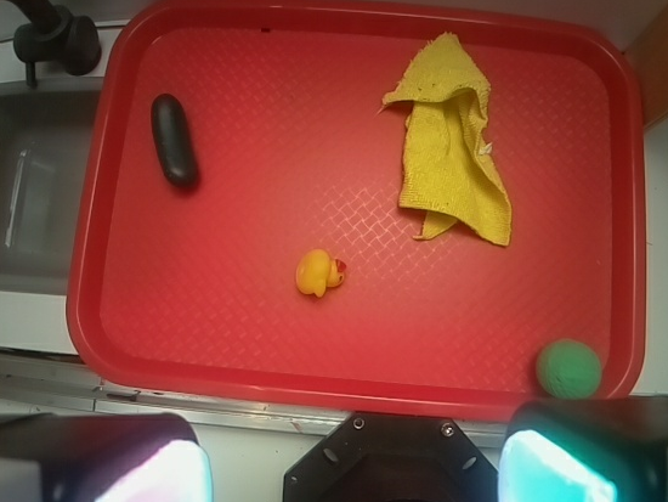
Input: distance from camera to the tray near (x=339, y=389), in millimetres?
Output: around 288 millimetres
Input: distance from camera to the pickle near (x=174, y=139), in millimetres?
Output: around 295 millimetres
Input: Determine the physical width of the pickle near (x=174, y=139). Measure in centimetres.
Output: around 2.6 centimetres
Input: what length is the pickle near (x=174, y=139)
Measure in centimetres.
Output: around 7.3 centimetres
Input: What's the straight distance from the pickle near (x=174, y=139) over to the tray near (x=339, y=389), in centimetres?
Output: around 22.3 centimetres
